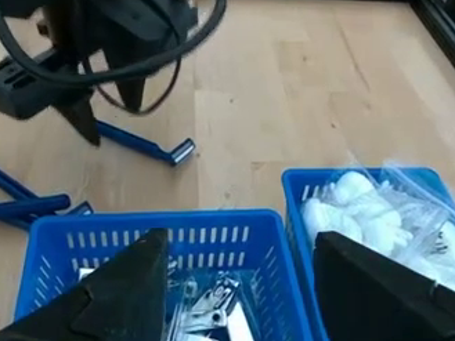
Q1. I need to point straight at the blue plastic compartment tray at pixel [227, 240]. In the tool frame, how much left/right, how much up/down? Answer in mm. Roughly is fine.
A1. right 11 and down 91

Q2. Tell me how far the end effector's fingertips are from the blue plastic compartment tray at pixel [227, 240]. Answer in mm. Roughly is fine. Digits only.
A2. 186

